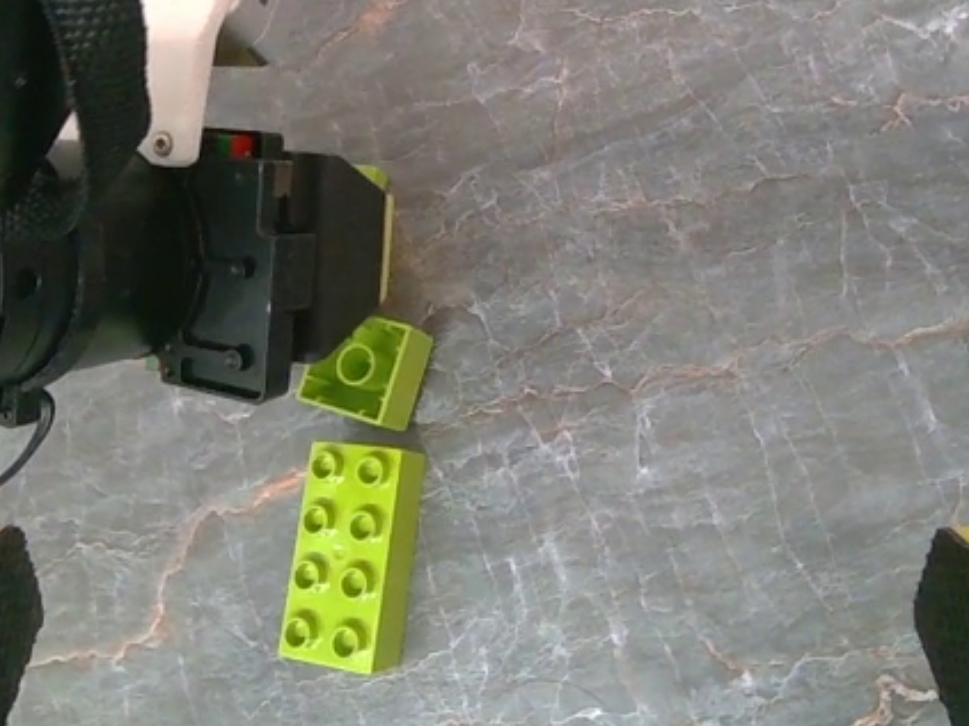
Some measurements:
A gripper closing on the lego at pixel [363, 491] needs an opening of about 35 millimeters.
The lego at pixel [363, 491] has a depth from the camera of 271 millimeters.
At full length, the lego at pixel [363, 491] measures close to 62 millimeters.
